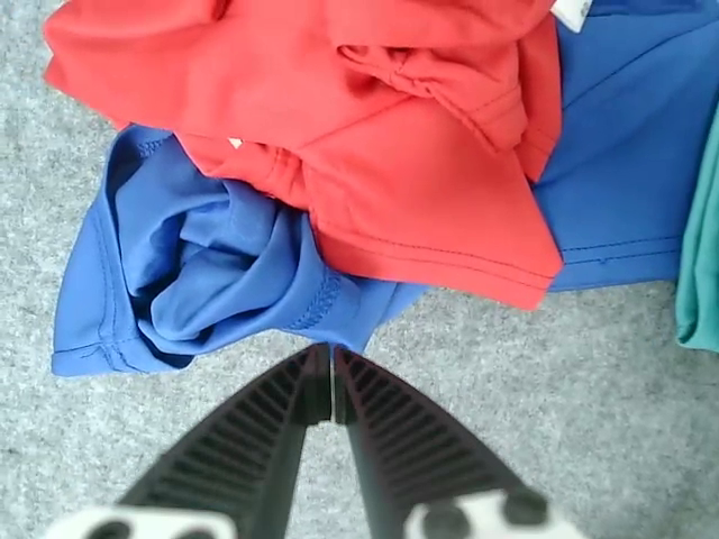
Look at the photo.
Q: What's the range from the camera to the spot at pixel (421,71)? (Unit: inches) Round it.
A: Roughly 6 inches.
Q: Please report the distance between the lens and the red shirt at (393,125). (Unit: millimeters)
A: Estimated at 173 millimeters.
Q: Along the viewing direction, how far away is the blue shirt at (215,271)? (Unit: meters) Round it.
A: It's about 0.16 meters away.
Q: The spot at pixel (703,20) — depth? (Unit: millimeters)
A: Estimated at 189 millimeters.
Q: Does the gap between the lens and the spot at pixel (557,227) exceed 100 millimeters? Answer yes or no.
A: Yes
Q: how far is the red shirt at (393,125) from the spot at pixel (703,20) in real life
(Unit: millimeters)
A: I get 127 millimeters.
